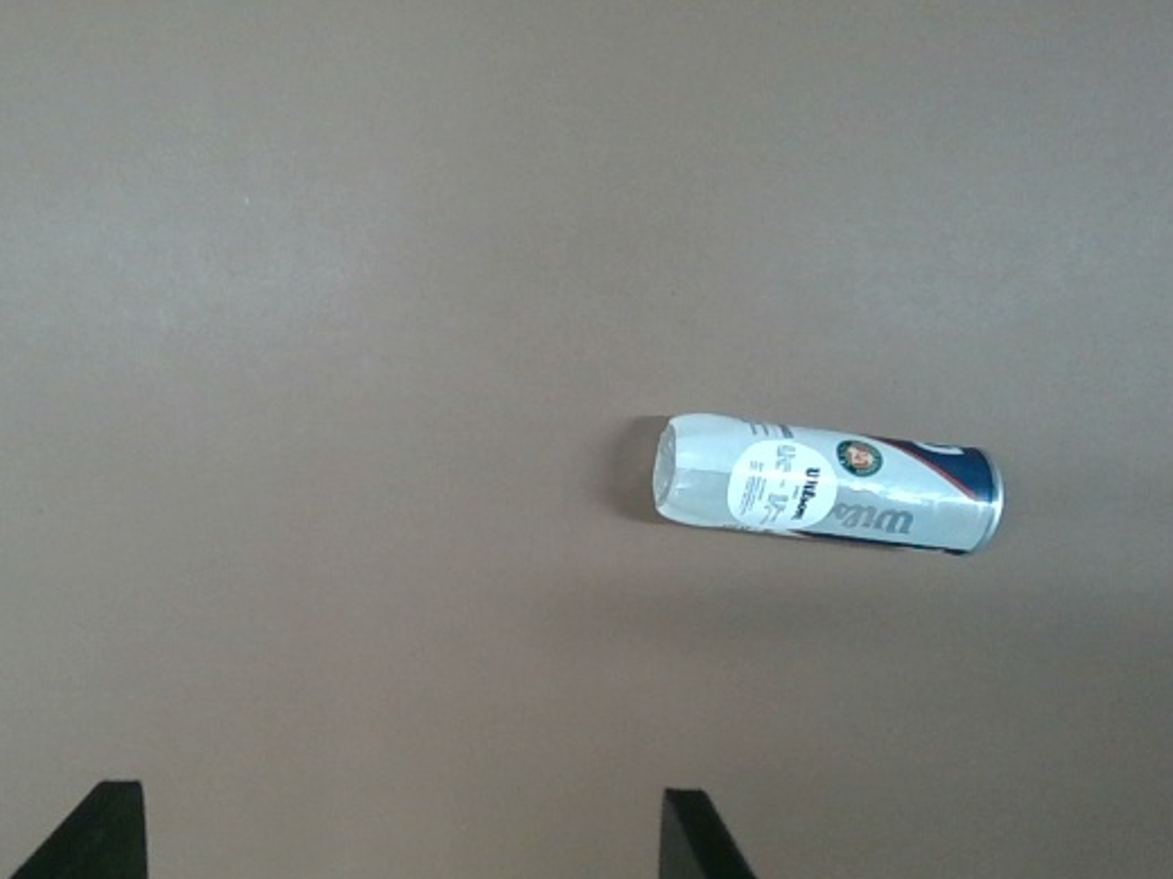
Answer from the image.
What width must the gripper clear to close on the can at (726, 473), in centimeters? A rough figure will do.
Around 7 centimeters
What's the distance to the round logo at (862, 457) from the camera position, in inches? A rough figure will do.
Around 22 inches
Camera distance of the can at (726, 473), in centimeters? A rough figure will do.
Around 56 centimeters
